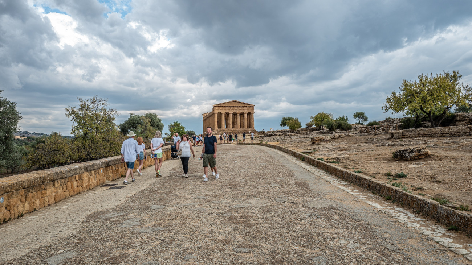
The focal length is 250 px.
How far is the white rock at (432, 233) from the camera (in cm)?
365.4
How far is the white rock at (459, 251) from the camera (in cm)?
306.4
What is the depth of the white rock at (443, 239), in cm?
344.5
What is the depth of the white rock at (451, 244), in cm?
327.1
